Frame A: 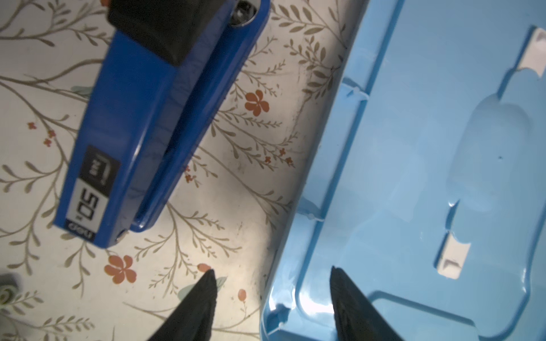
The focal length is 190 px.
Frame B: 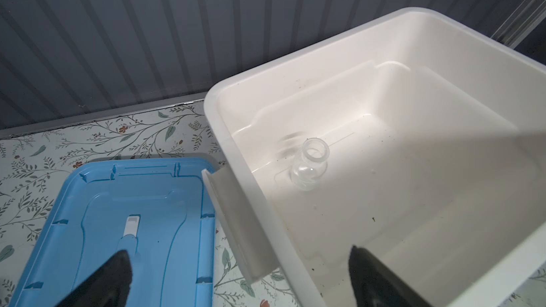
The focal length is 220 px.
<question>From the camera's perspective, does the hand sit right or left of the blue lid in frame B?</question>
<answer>right</answer>
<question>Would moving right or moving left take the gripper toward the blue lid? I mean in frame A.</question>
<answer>right</answer>
